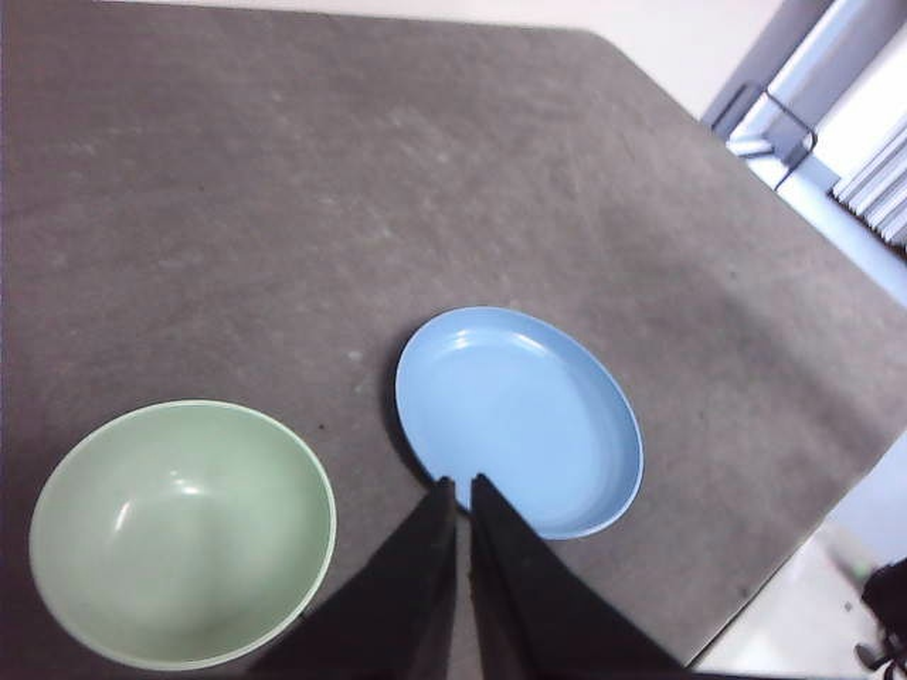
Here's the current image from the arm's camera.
Input: Taking the blue plate at (505, 400) as the fixed target, in which direction, right or left, must the green bowl at (180, 541) travel within the frame?
Output: Right
Input: Ignoring horizontal offset, is the green bowl at (180, 541) down or up from the blue plate at (505, 400) in the frame?
Output: Down
Input: Does forward motion of 85 centimetres put the gripper's fingertips on the near side of the point level with the blue plate at (505, 400)? Answer yes or no.
Output: No
